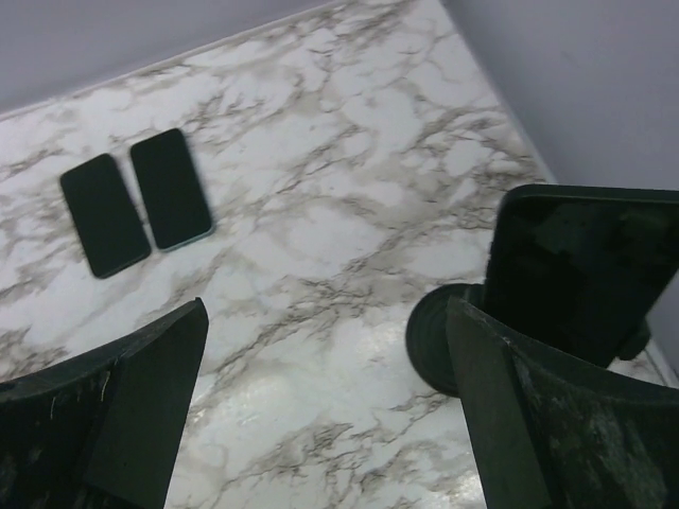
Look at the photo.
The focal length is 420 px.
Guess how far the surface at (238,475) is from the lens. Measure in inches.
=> 15.5
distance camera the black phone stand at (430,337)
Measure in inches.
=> 16.0
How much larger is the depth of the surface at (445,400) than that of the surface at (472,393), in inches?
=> 11.1
